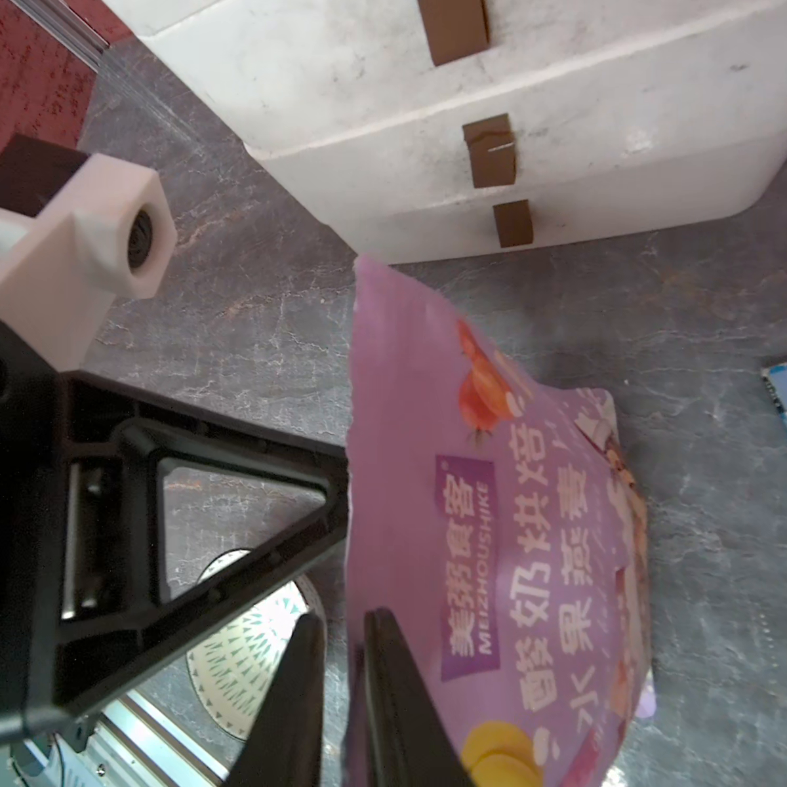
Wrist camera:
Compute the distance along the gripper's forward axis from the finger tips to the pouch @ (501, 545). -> 3.0 centimetres
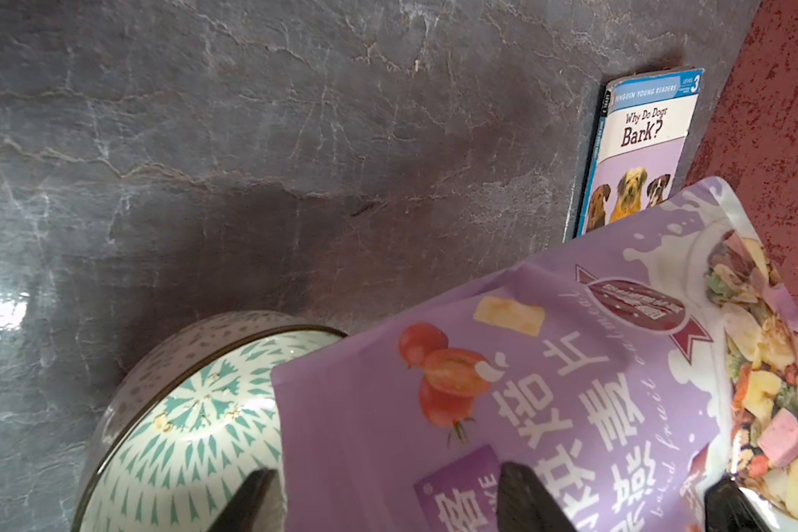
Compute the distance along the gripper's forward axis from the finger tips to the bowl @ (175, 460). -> 7.6 centimetres
